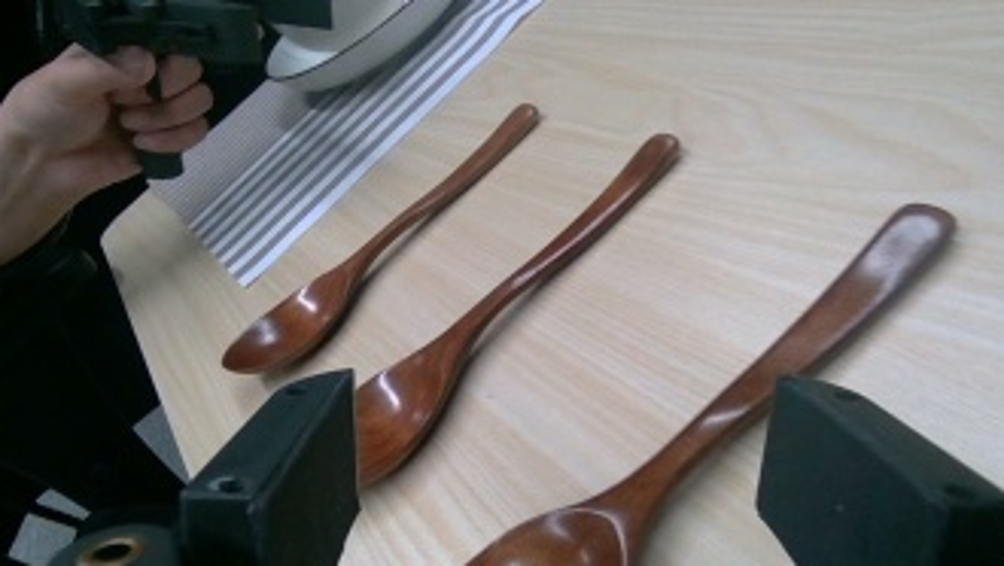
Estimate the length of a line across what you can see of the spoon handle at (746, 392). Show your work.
Real span ≈ 11.5 cm
Edges: (615, 515), (942, 210)
Span in pixels = √((942 − 615)² + (515 − 210)²) = 447 px
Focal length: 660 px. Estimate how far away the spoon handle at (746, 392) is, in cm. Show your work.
Depth = focal length × real span ÷ span in pixels = 660 × 11.5 ÷ 447 = 17.0 cm
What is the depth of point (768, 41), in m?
0.261
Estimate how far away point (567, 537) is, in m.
0.162
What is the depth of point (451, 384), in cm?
22.5
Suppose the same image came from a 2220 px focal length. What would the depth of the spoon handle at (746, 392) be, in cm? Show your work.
Depth = focal length × real span ÷ span in pixels = 2220 × 11.5 ÷ 447 = 57.1 cm
